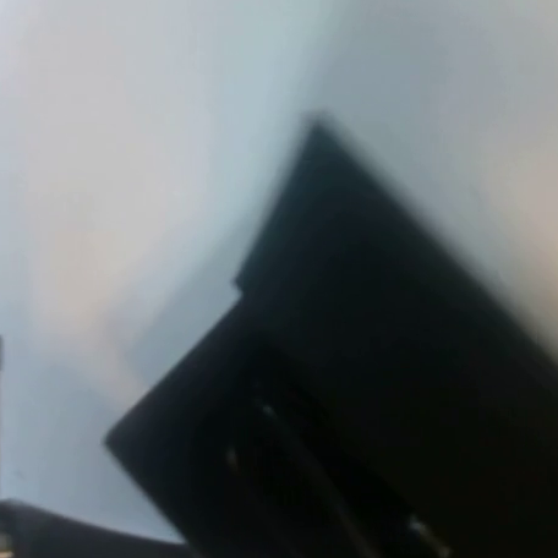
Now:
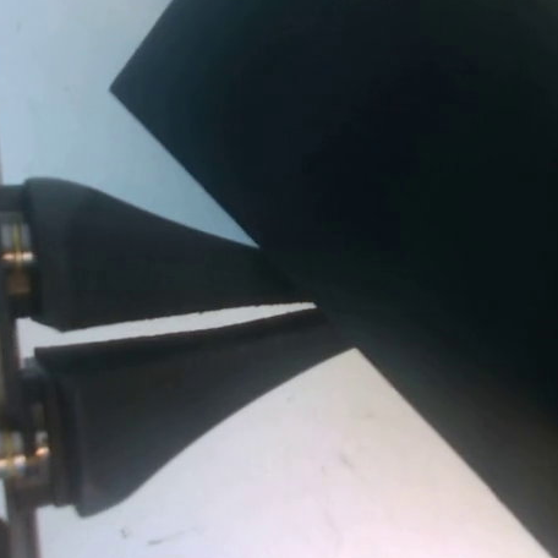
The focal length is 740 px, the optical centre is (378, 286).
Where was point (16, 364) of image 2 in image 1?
moved
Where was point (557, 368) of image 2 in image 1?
out of view
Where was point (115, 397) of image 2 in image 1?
out of view
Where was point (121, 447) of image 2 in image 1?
out of view
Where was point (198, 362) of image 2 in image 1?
out of view
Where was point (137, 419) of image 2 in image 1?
out of view
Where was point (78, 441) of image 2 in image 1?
out of view
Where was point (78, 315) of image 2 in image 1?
out of view
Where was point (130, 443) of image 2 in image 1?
out of view
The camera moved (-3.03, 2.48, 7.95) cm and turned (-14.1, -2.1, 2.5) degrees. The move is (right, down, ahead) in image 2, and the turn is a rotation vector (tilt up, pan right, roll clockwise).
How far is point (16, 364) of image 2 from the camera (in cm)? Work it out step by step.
Match in image 1: it moved, so can't triangulate
Depth by eye ≈ 11.1 cm
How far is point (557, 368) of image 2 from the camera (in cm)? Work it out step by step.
Match in image 1: out of view, so can't triangulate
Depth by eye ≈ 13.2 cm
